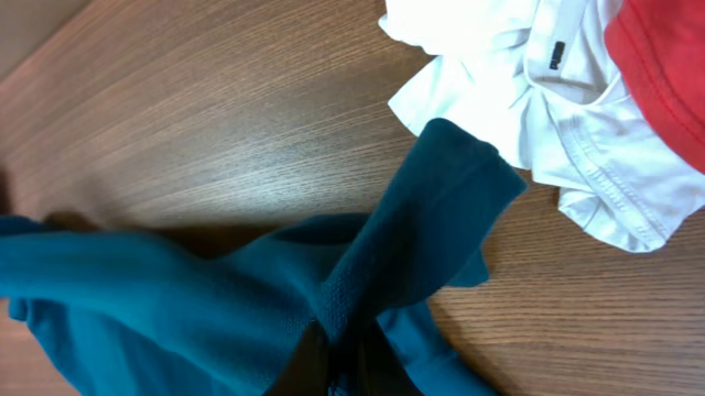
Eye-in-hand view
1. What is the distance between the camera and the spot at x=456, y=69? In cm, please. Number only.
21.4
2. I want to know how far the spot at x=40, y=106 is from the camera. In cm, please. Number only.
46.4
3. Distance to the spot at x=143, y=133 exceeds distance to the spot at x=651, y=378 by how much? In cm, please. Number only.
17.8
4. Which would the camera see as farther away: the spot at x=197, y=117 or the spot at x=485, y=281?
spot at x=197, y=117
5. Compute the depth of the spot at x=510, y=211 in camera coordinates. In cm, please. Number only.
21.6
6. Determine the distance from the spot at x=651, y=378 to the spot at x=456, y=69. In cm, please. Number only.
20.3
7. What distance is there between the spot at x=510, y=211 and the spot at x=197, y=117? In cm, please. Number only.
27.8
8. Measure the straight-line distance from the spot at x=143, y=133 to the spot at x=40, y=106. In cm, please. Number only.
22.0
